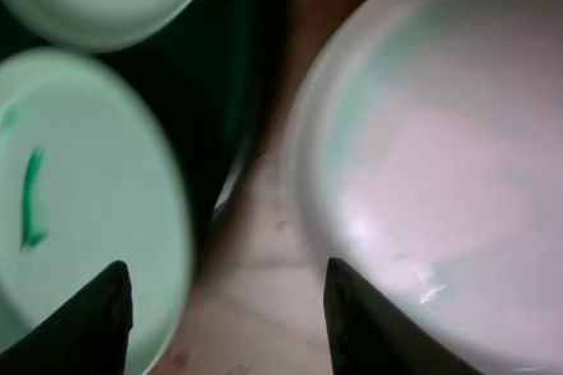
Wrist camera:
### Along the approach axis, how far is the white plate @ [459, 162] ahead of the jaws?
7.7 centimetres

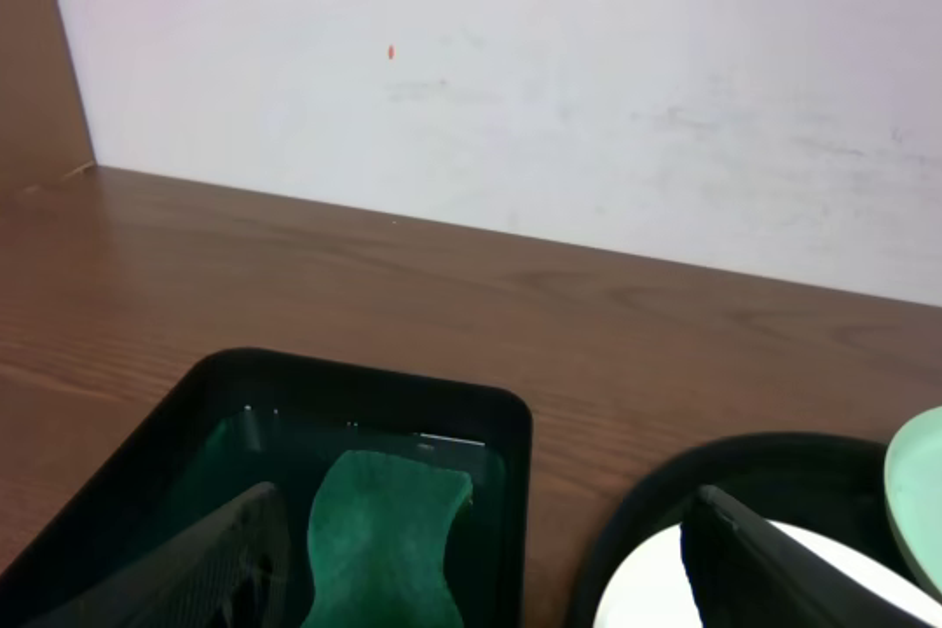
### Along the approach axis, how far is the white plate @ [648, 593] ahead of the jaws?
10.0 centimetres

